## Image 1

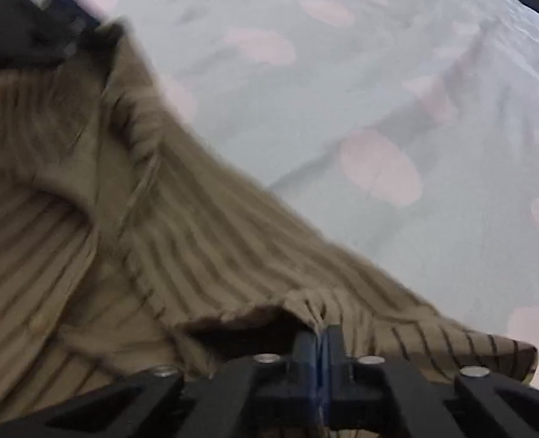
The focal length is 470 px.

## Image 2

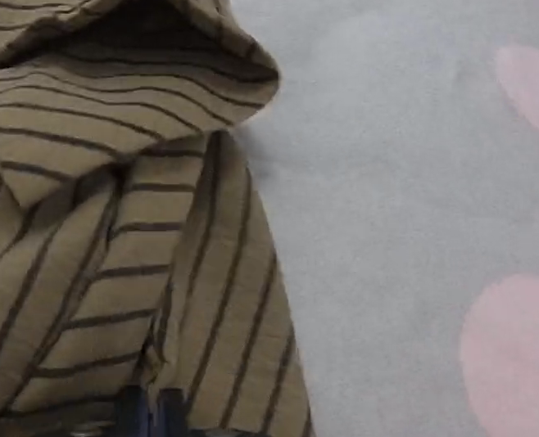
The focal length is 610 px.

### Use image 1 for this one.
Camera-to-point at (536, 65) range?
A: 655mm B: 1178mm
A

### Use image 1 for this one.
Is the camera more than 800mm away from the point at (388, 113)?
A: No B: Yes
A

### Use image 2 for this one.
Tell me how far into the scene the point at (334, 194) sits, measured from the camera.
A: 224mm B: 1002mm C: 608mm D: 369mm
A

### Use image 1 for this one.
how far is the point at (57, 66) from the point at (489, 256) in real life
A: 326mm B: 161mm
A

